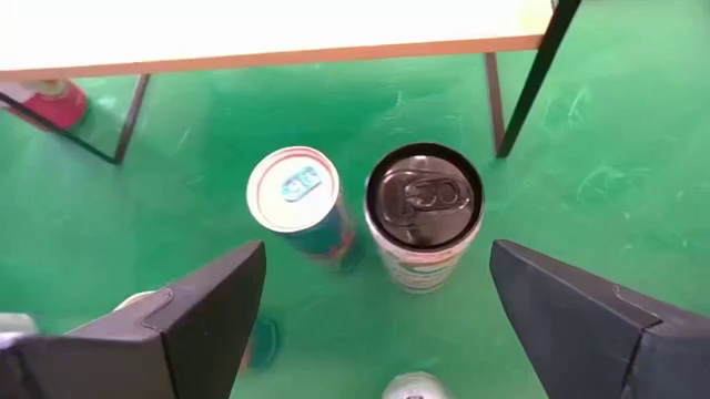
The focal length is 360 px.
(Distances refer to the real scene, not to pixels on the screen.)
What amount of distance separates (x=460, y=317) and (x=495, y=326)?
1.06 inches

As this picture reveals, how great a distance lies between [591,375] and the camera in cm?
6.9

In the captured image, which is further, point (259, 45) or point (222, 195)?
point (222, 195)

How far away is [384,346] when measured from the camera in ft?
0.962

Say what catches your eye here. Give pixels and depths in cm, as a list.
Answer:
- slim blue can (296,200): 20.0 cm
- black-topped can (423,205): 16.6 cm

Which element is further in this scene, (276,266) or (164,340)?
(276,266)

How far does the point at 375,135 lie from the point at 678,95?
28.3 centimetres

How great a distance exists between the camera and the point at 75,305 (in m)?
0.348

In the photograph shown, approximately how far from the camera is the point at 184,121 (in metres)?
0.410

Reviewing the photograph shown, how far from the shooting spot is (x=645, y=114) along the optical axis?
1.081ft

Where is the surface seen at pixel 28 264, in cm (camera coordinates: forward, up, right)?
(37.4, -6.8, -34.1)

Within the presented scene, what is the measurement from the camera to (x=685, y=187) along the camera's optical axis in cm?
30.2

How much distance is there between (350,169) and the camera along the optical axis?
35.6 centimetres

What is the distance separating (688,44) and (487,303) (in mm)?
324

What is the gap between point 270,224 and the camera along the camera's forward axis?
0.196 metres

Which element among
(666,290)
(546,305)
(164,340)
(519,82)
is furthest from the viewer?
(519,82)

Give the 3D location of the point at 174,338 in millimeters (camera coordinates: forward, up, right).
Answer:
(61, -24, -30)

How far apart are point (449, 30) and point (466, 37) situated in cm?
1.1
